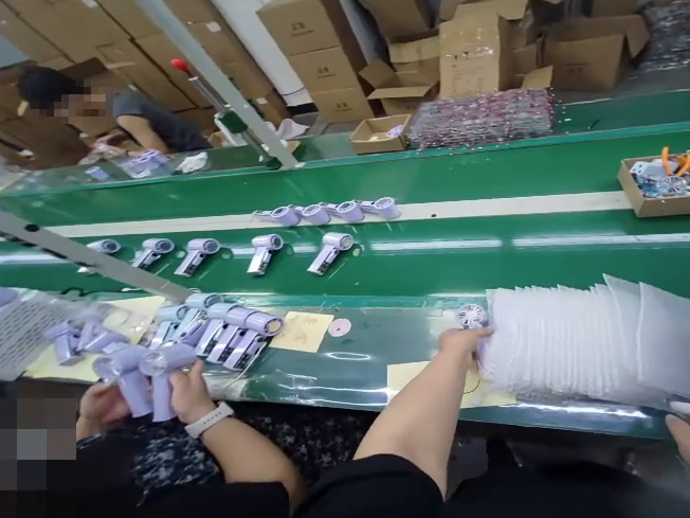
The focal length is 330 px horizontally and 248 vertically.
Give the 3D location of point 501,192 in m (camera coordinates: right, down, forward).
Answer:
(0.608, -0.344, 1.193)

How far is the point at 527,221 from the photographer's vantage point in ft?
2.497

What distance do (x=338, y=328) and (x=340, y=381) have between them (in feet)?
0.457

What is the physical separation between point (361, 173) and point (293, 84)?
2.510 m

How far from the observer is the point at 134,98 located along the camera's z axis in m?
2.029

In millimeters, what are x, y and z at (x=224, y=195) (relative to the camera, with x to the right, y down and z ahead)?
(-540, -398, 1801)

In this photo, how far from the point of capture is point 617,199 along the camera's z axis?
2.271 ft

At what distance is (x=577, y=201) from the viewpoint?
71.7cm

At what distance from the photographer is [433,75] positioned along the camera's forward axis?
8.839 feet

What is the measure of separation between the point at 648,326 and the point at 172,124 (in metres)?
2.347

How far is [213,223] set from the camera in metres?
1.162

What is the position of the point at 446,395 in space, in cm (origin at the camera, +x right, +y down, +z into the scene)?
(11.3, 20.4, 35.9)

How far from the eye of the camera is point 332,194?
4.691 ft

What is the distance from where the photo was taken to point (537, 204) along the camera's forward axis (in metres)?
0.757

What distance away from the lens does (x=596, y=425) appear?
440mm

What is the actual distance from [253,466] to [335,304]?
0.393 m
